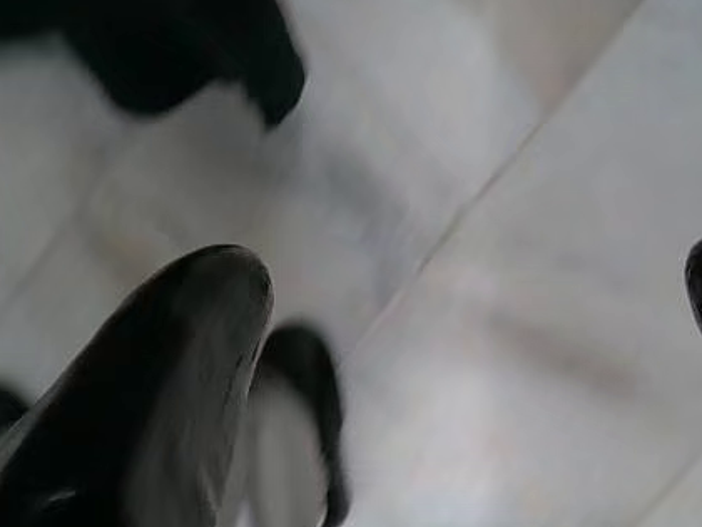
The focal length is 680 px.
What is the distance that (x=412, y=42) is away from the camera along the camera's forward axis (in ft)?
2.030

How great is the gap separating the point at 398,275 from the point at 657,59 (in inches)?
12.35

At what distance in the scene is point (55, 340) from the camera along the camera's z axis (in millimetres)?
627

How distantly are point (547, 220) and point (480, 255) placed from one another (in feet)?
0.230

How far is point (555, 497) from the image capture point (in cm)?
60.3

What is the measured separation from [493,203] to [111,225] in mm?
348

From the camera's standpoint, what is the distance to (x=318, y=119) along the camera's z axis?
62.0cm

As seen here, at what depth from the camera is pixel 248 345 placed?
96 millimetres

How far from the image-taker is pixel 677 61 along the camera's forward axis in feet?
1.997

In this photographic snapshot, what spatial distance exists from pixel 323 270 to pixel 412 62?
0.205 metres

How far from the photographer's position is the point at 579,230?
60.8cm

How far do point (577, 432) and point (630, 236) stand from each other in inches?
7.46

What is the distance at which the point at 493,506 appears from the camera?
60.5 cm

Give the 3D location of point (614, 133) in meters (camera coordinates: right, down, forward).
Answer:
(0.244, -0.121, 0.609)

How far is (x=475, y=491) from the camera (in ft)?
1.987

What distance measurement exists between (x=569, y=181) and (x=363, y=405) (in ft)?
0.921

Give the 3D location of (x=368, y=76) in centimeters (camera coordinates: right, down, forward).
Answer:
(1.7, -17.0, 62.0)

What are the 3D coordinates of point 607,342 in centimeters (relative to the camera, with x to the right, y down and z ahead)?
(24.0, 7.3, 60.5)
